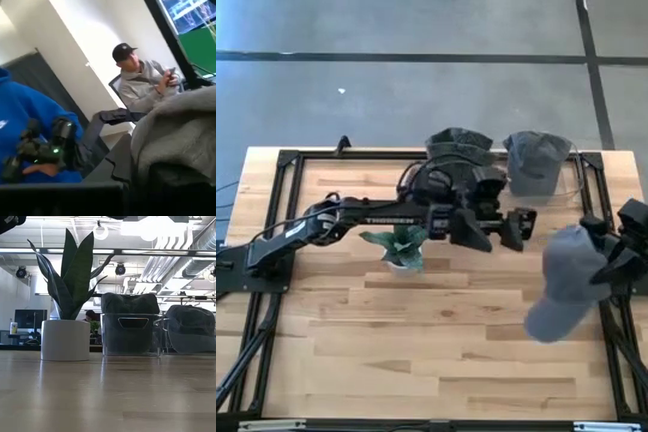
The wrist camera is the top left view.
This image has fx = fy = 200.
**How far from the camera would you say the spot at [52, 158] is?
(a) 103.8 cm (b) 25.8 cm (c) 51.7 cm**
(c) 51.7 cm

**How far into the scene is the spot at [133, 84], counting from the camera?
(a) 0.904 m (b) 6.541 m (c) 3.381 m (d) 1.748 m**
(d) 1.748 m

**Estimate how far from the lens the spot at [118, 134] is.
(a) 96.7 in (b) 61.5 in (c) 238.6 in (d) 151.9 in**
(d) 151.9 in

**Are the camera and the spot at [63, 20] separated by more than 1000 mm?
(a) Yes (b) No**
(a) Yes

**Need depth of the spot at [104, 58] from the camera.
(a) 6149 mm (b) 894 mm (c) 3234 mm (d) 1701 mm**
(c) 3234 mm

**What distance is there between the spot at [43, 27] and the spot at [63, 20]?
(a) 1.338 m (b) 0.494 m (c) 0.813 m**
(b) 0.494 m

